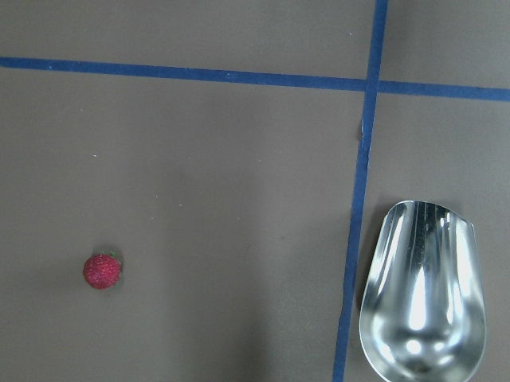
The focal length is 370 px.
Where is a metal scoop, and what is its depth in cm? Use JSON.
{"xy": [421, 294], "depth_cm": 31.7}
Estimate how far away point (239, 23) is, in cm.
32.2
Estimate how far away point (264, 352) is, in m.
0.347
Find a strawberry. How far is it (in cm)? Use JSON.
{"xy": [102, 270], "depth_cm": 32.9}
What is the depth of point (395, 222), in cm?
32.0
